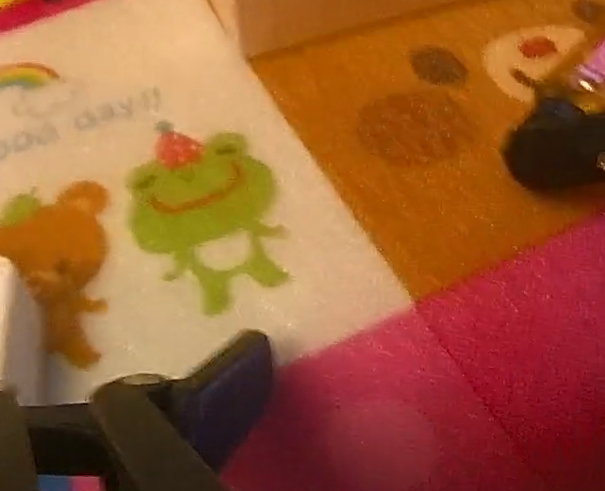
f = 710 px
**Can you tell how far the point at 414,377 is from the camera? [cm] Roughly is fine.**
16 centimetres.

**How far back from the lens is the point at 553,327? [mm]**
167 millimetres.

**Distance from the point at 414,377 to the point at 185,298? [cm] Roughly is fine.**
6 centimetres.

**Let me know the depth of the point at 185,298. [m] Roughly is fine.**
0.19 metres.

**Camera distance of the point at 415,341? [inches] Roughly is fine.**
7 inches.

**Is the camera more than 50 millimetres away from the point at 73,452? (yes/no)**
Yes.

